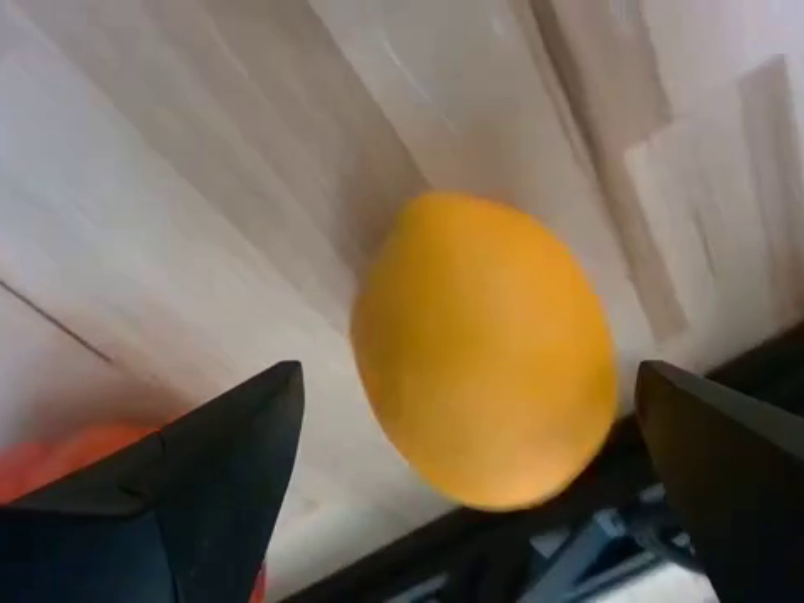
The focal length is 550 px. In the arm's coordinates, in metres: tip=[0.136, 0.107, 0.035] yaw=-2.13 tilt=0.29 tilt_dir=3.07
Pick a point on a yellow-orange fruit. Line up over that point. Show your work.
Yellow-orange fruit: at (483, 345)
Spot straight below the gripper: (486, 391)
Offset right in the image ≈ -0.002 m
Offset up in the image ≈ 0.012 m
Image right, in the arm's axes = (cos(yaw), sin(yaw)) = (cos(-2.13), sin(-2.13)) = (-0.531, -0.848)
Image up, in the arm's axes = (-sin(yaw), cos(yaw)) = (0.848, -0.531)
Move = offset right * image right + offset up * image up = -0.002 * (-0.531, -0.848) + 0.012 * (0.848, -0.531) = (0.011, -0.005) m
Goal = tip + move = (0.136, 0.107) + (0.011, -0.005) = (0.147, 0.102) m
Distance to move = sqrt(0.011^2 + (-0.005)^2) = 0.012 m
Lined up before the move (within 0.02 m)? 0.012 < 0.02, so yes
